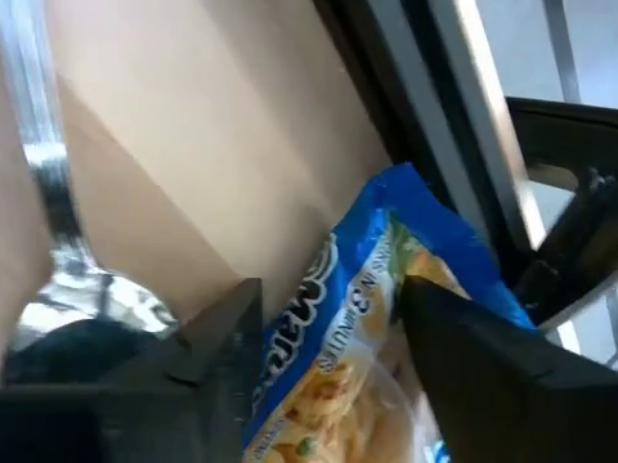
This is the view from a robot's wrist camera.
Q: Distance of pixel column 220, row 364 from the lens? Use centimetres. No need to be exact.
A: 7 cm
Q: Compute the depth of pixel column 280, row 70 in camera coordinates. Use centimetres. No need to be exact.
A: 10 cm
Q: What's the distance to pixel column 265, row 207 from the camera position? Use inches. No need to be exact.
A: 4 in
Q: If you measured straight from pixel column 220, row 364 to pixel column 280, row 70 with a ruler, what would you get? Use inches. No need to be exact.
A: 3 in
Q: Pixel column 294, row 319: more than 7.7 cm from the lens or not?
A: yep
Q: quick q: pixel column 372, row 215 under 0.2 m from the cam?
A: yep
